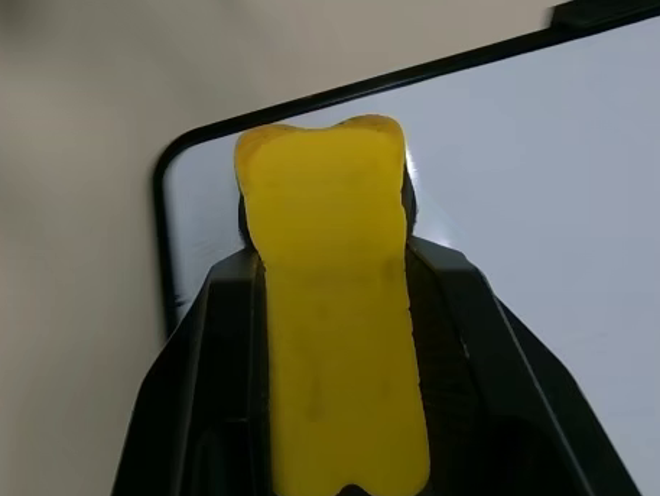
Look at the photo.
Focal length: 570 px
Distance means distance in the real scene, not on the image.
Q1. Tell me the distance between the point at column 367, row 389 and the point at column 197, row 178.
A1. approximately 0.057 metres

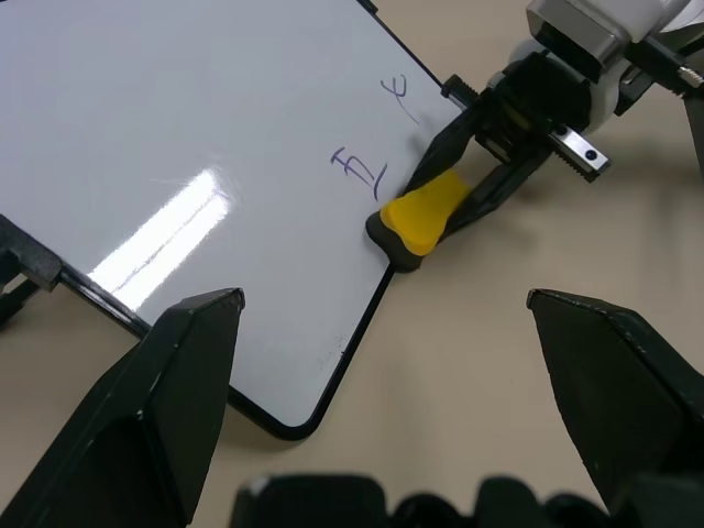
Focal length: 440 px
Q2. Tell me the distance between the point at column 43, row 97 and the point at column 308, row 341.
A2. approximately 0.130 metres

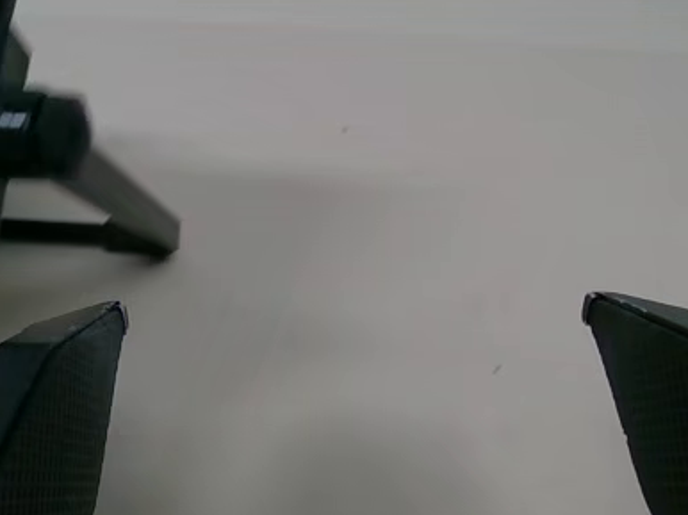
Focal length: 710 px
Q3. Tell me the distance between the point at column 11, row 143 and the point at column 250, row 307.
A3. approximately 0.100 metres

